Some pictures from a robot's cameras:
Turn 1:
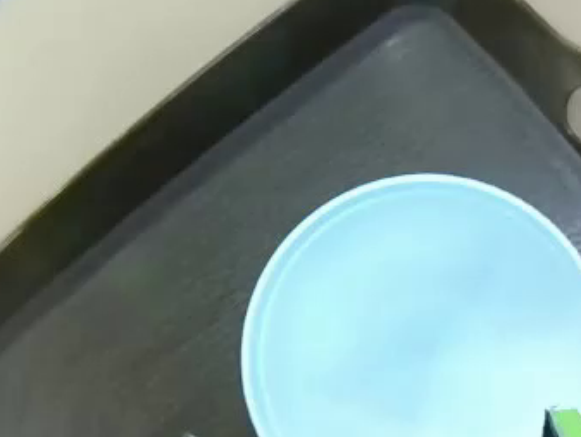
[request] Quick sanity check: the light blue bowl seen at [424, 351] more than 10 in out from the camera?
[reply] Nope
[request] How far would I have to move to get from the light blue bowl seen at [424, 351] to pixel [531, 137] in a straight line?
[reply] Approx. 4.2 in
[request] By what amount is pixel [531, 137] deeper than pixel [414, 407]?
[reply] Approx. 2.3 in
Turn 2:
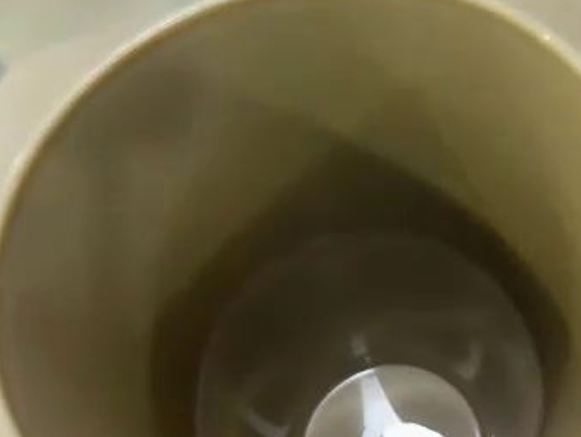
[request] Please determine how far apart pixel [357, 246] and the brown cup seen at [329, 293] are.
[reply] Approx. 0.6 in
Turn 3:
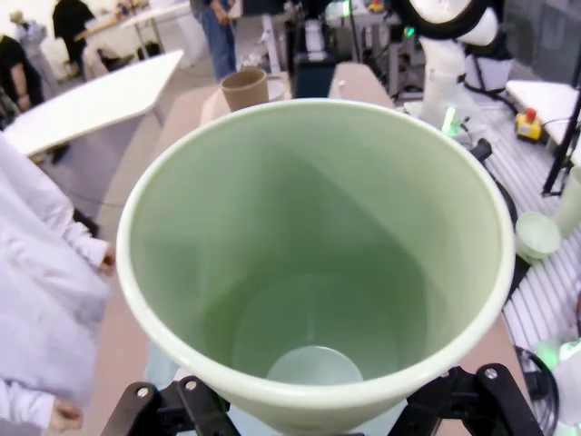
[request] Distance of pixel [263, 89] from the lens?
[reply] Approx. 22.3 in
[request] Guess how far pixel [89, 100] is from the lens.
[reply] Approx. 45.5 in
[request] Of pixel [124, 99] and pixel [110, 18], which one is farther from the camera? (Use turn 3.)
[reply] Pixel [110, 18]
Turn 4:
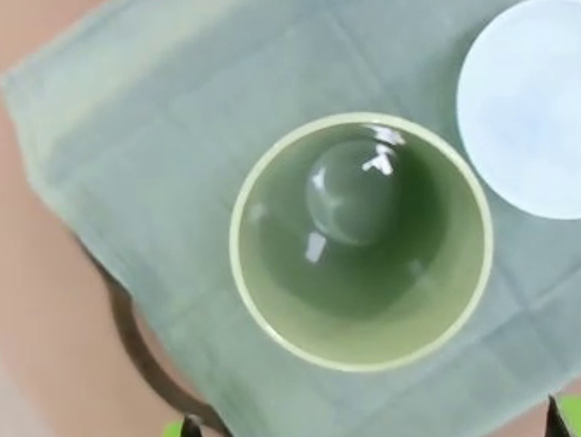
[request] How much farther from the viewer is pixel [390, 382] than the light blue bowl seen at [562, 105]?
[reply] Approx. 3.2 in
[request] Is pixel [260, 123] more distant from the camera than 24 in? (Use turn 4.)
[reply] Nope
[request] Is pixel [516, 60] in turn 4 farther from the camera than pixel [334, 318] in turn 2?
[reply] Yep
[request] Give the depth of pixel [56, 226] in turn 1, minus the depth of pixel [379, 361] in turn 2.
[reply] 4.0 in
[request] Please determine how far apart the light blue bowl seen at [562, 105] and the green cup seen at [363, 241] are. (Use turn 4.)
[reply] Approx. 5.0 in
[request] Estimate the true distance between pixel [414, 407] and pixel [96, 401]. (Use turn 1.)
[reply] Approx. 6.0 in
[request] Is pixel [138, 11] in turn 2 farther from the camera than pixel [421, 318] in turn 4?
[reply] Yep
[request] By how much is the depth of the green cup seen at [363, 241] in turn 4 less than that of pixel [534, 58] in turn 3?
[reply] 83.4 in
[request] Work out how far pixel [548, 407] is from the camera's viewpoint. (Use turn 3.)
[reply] Approx. 13.9 in
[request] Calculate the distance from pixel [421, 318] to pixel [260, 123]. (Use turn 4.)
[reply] Approx. 6.5 in
